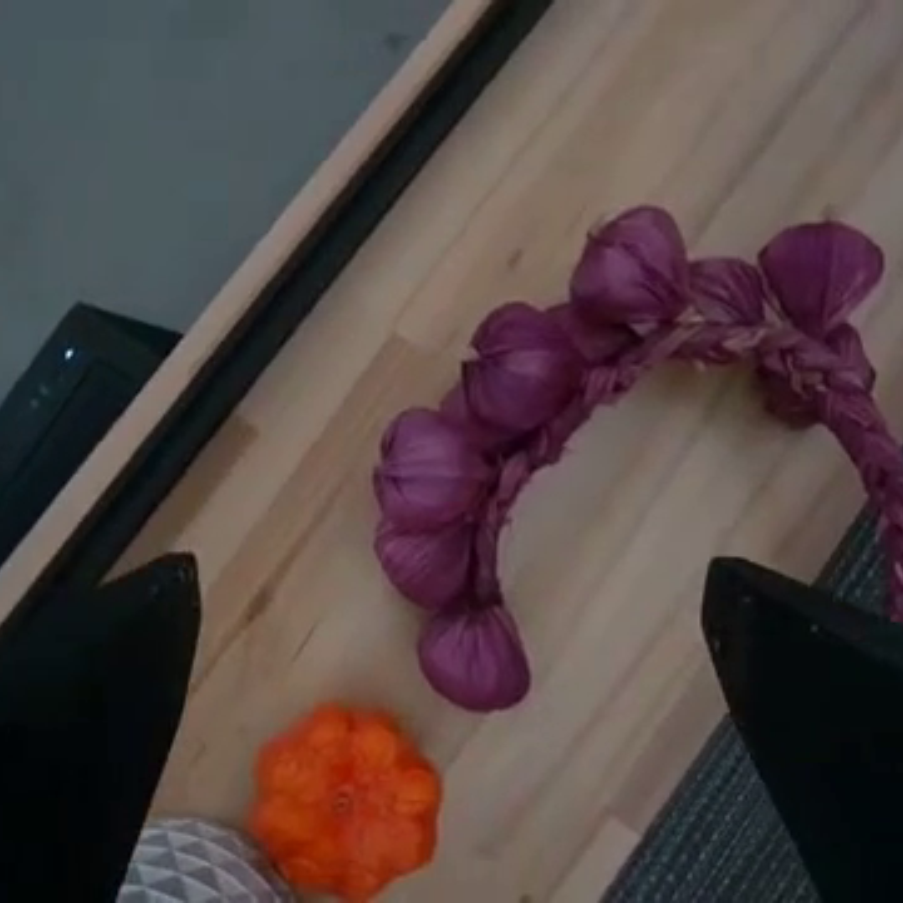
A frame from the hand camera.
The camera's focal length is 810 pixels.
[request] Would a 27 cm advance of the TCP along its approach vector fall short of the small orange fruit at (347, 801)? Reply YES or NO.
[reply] NO
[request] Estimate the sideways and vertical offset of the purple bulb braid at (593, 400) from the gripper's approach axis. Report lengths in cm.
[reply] In the tool frame, pointing the fingers straight at the purple bulb braid at (593, 400) calls for a shift of 7.0 cm right and 3.5 cm down.
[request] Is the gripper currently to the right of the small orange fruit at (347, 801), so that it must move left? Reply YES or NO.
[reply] YES
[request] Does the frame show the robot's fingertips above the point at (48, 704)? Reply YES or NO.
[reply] YES.
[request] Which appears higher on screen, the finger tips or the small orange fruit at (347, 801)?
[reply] In the picture, the finger tips appear higher than the small orange fruit at (347, 801).
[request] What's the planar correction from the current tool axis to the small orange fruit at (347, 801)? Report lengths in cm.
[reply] The gripper should go 2.9 cm left and 17.5 cm down.
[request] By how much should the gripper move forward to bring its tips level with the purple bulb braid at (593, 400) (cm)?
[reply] About 22.4 cm.
